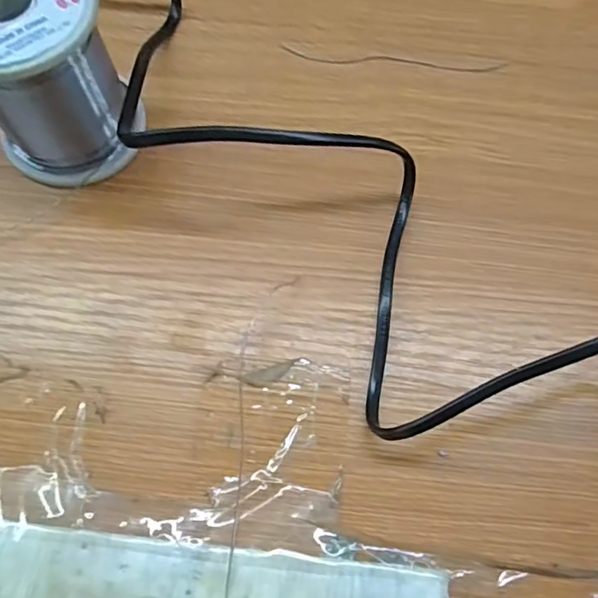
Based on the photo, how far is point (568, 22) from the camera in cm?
29.1

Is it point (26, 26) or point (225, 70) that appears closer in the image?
point (26, 26)

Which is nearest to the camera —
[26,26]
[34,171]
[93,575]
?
[93,575]

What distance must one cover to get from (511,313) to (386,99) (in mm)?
119

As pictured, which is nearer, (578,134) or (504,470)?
(504,470)

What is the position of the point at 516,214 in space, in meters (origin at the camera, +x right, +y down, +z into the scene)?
(0.098, -0.037, 0.251)

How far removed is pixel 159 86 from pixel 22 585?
0.216 m

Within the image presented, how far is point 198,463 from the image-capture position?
207mm

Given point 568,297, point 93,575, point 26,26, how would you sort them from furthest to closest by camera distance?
1. point 568,297
2. point 26,26
3. point 93,575

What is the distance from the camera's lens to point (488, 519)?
0.638ft

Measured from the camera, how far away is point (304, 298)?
23.4 cm

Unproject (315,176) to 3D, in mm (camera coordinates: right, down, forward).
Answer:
(8, -53, 259)

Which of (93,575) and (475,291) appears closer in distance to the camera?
(93,575)

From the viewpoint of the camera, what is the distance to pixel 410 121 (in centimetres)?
26.9

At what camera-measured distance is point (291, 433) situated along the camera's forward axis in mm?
210

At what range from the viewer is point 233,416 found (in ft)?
0.705

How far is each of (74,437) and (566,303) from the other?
0.206 meters

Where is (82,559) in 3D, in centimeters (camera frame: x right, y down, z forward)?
(-7.5, 9.2, 19.0)

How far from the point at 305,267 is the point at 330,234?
0.019m

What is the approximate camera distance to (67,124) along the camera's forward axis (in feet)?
0.808

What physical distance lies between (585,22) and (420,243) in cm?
15.3

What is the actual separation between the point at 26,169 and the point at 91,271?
57mm

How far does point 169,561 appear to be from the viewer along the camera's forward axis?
0.188 metres
